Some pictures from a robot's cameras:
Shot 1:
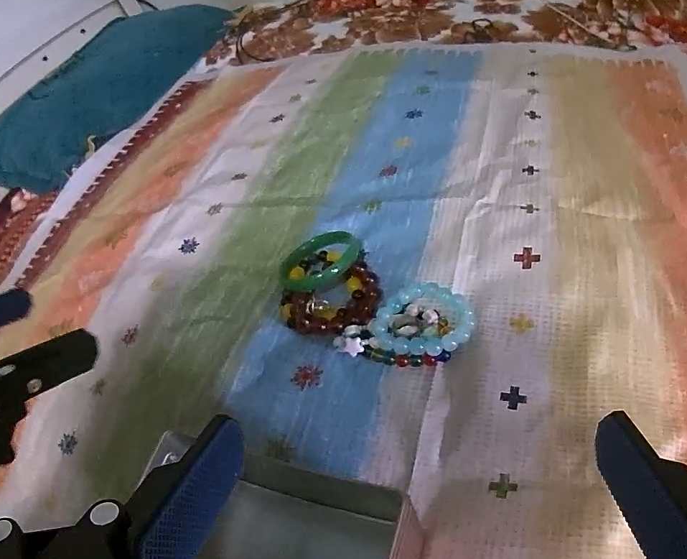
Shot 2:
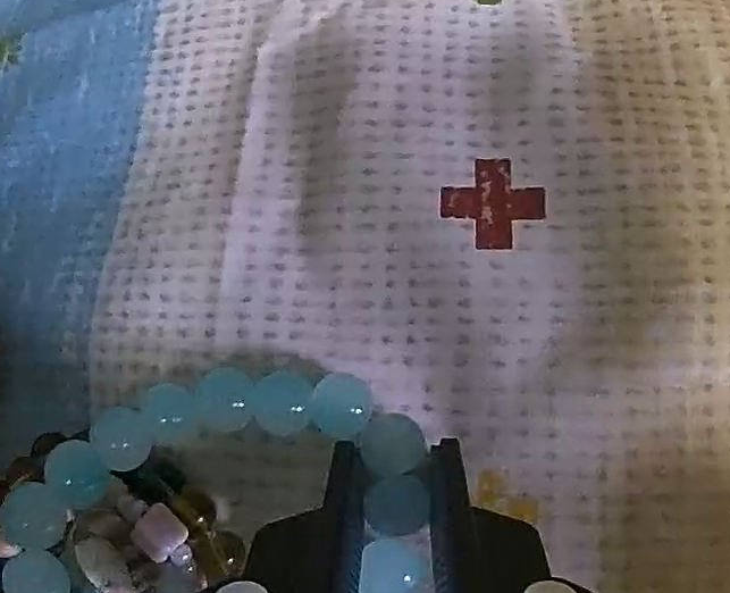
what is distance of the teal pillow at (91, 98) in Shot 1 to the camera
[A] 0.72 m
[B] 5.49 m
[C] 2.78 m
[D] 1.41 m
[A]
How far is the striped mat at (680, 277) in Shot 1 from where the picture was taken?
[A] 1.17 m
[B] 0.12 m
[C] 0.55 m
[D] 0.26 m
[D]
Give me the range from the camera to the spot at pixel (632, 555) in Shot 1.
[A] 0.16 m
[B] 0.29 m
[A]
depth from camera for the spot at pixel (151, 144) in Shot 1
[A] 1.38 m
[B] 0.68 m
[B]
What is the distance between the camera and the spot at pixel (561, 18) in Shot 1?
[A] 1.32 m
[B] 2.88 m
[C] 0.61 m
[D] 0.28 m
[C]
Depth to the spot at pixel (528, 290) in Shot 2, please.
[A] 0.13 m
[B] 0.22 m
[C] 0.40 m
[A]
